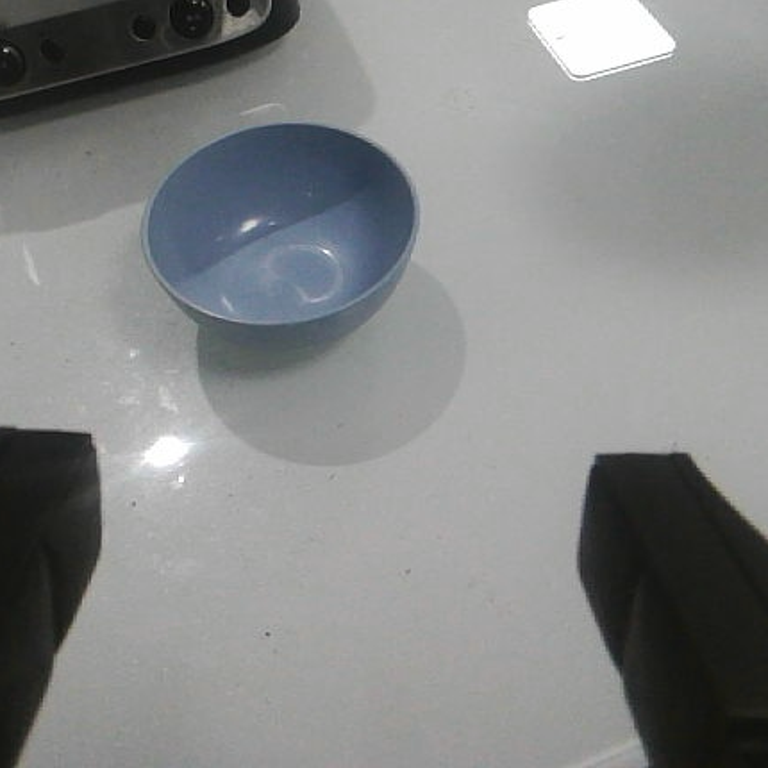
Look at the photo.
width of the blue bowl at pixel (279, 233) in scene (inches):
5.2
